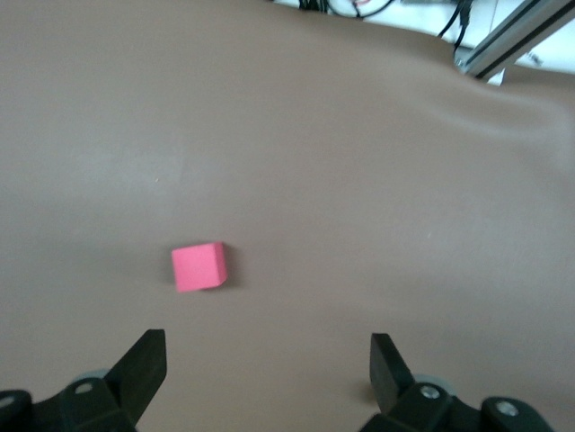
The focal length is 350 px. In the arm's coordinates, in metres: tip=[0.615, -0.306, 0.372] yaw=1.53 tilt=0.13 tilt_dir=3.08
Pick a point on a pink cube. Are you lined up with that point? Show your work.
Pink cube: at (199, 265)
Where the gripper would land: (283, 271)
Gap right in the image ≈ -0.116 m
Gap up in the image ≈ 0.017 m
Image right, in the arm's axes = (cos(yaw), sin(yaw)) = (cos(1.53), sin(1.53)) = (0.041, 0.999)
Image up, in the arm's axes = (-sin(yaw), cos(yaw)) = (-0.999, 0.041)
Move = gap right × image right + gap up × image up = -0.116 × (0.041, 0.999) + 0.017 × (-0.999, 0.041) = (-0.022, -0.115) m
Target = tip + move = (0.615, -0.306) + (-0.022, -0.115) = (0.593, -0.421) m
Distance to move = √((-0.022)² + (-0.115)²) = 0.117 m
Lined up (within 0.02 m)? 0.117 ≥ 0.02, so no
